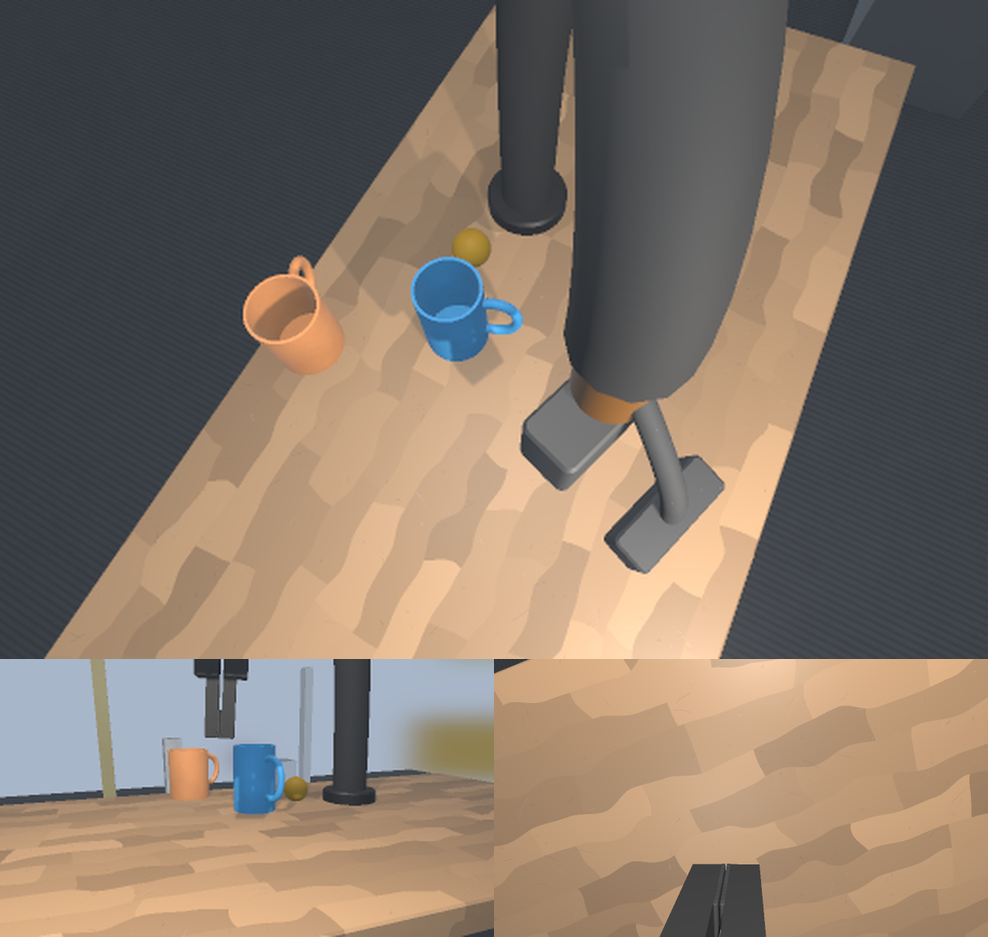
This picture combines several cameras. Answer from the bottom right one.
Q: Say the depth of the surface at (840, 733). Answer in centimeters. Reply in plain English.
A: The surface at (840, 733) is at a depth of 22 centimeters.
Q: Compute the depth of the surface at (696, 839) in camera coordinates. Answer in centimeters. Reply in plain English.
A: The estimated depth of the surface at (696, 839) from the camera is 23 centimeters.
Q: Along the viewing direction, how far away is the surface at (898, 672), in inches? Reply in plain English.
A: The depth of the surface at (898, 672) is 8 inches.
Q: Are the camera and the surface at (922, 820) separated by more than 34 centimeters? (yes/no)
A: no
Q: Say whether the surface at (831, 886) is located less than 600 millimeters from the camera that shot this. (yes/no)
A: yes
